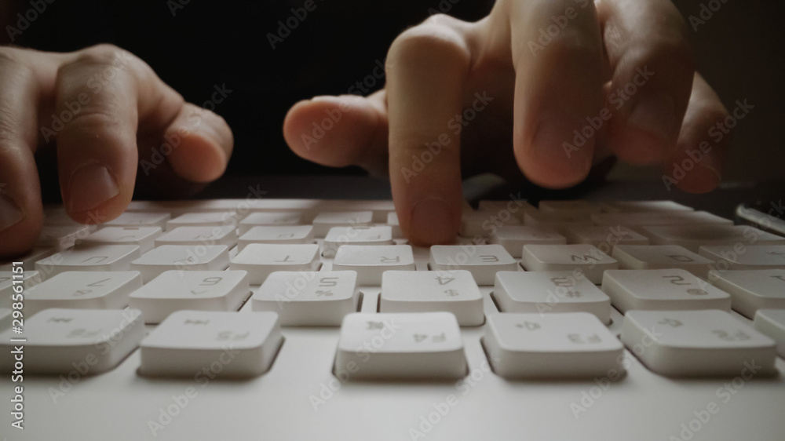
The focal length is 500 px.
What's the straight distance from point (53, 364) over to the keyboard key at (697, 344)? I need it in centimetres. Round it. Answer in a sentence. Answer: Taking depth into account, point (53, 364) and the keyboard key at (697, 344) are 7 cm apart.
Range to the keyboard key at (697, 344)? I need it in centimetres. Round it. Answer in a sentence. Answer: The camera is separated from the keyboard key at (697, 344) by 5 cm.
Checking: how far is point (202, 358) from my camera right now? I need it in centimetres. Round it. Answer in a sentence. Answer: The camera is separated from point (202, 358) by 5 cm.
Depth to point (737, 363), please. I need it in centimetres. Round it. Answer in a sentence. Answer: The image puts point (737, 363) at a depth of 5 cm.
how far is it point (756, 353) to point (202, 358)
I need it in centimetres. Round it. Answer in a sentence. Answer: Point (202, 358) lies at a distance from point (756, 353) of about 6 cm.
